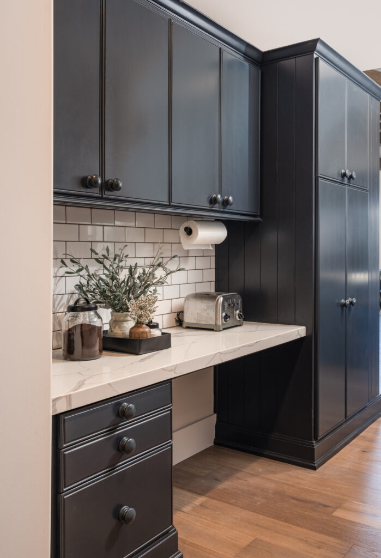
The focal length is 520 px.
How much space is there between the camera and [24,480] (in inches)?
55.3

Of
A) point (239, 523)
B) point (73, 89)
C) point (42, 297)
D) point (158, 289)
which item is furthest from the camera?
point (158, 289)

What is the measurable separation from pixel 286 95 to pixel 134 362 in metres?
1.92

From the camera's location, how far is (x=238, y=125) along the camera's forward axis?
2.95m

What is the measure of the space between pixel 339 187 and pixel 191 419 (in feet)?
5.68

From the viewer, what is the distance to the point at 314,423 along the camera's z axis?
3.08 meters

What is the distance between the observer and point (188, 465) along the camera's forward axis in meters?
3.09

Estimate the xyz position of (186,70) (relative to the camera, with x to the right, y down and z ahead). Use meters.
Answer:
(-0.02, -1.01, 2.53)

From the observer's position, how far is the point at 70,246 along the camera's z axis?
7.84 ft

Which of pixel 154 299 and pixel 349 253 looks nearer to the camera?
pixel 154 299

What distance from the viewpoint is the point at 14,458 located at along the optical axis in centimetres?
138

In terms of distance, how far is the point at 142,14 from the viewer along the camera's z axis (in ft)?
7.41

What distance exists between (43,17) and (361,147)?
2734mm

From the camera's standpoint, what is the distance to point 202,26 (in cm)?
261

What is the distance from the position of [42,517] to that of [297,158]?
7.77 feet

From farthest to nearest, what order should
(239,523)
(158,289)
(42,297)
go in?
(158,289), (239,523), (42,297)

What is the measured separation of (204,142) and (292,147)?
687 millimetres

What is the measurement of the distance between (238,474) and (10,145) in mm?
2304

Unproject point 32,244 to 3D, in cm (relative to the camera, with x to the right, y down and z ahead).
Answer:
(-43, -9, 141)

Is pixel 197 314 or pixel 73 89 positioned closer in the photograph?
pixel 73 89

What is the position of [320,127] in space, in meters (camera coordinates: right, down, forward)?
(0.76, -0.89, 3.04)

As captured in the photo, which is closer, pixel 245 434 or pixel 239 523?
pixel 239 523

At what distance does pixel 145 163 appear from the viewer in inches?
90.0
